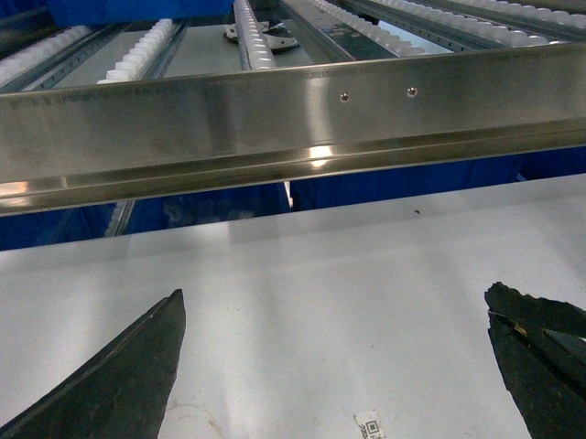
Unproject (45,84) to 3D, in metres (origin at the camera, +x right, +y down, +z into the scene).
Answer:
(-0.336, -0.190, 0.487)

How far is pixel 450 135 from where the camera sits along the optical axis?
336 mm

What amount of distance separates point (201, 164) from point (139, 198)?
0.196 feet

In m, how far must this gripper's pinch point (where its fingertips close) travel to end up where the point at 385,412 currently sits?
0.209

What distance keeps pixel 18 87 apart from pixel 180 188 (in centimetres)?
28.3

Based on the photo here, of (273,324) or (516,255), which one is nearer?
(273,324)

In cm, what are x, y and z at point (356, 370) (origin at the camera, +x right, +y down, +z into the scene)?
(4.4, 11.2, 29.1)

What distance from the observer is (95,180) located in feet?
1.011

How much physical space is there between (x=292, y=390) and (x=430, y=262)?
0.184 meters

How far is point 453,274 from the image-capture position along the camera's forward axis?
0.357m

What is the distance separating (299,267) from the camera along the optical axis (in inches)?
14.33

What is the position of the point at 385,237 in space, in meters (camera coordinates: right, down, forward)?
(0.089, 0.009, 0.392)

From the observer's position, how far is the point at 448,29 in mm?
572

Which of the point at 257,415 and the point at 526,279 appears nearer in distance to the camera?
the point at 257,415

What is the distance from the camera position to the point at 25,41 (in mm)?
593

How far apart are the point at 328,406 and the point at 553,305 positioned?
0.739 ft

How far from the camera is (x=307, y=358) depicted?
299mm

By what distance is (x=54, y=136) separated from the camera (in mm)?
273

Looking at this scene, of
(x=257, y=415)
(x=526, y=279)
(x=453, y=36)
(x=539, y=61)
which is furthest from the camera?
(x=453, y=36)

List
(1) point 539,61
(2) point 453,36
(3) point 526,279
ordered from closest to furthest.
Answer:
(1) point 539,61
(3) point 526,279
(2) point 453,36

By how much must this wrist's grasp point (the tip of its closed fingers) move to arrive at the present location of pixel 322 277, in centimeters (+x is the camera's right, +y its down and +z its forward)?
(1.3, 2.5, 25.6)

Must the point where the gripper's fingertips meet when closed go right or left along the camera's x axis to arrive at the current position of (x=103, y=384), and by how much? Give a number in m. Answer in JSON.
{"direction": "left", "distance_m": 0.045}

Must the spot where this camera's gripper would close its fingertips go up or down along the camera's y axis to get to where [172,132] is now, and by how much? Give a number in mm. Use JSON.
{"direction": "up", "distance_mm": 97}

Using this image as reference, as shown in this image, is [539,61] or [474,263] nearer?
[539,61]

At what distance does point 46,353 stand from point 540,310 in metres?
0.356

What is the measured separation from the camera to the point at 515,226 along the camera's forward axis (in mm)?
401

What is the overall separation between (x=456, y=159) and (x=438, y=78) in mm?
79
